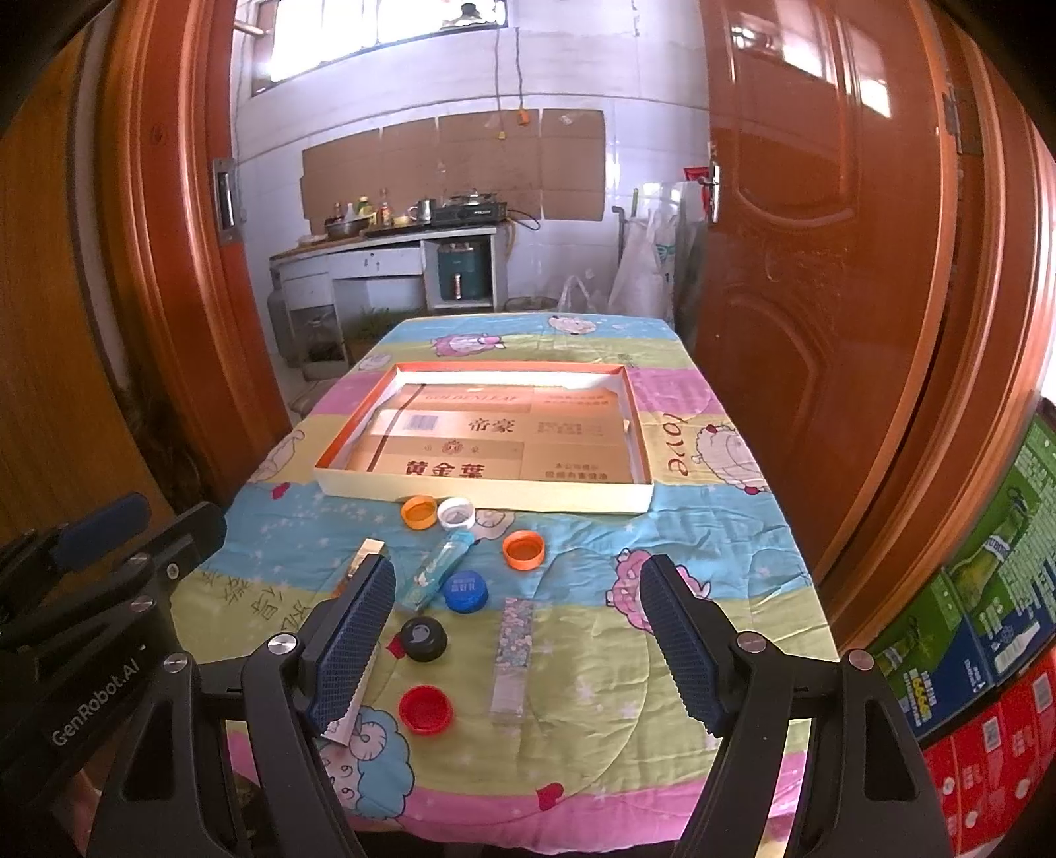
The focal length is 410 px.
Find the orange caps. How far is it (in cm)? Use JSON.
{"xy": [523, 550], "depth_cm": 30.2}
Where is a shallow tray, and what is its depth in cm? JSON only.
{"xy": [486, 492], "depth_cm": 33.2}
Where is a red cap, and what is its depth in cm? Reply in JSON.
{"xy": [426, 708], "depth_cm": 19.8}
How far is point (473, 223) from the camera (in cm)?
156.4
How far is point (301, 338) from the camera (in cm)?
201.0
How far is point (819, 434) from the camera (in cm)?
57.1
